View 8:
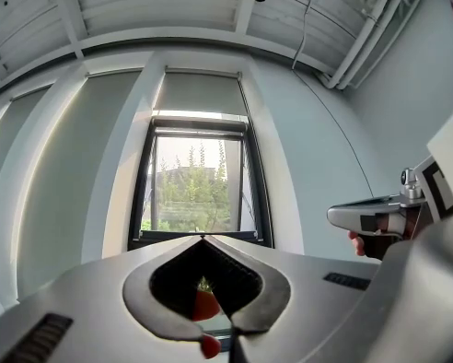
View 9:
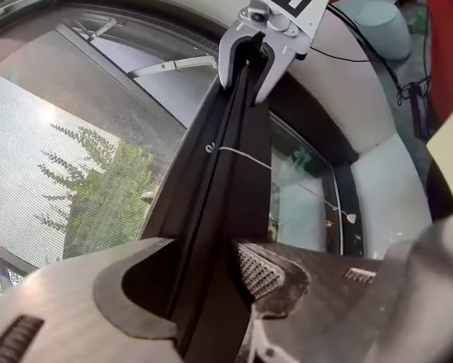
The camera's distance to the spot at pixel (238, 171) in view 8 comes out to 112.1 centimetres.
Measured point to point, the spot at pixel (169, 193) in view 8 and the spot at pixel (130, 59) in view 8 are 132.9 centimetres apart.
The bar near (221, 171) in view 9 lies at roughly 12.2 centimetres from the camera.
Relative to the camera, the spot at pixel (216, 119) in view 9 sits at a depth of 13.7 centimetres.
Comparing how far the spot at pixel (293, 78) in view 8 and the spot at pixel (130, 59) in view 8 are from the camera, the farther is the spot at pixel (293, 78) in view 8.
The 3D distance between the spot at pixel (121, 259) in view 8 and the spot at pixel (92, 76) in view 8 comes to 186.0 centimetres.
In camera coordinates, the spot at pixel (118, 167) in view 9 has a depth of 34.6 centimetres.
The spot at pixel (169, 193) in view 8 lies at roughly 98.8 centimetres from the camera.
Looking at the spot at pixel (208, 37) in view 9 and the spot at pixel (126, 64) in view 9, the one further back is the spot at pixel (126, 64) in view 9.
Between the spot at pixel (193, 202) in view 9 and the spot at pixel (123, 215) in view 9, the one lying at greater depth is the spot at pixel (123, 215) in view 9.
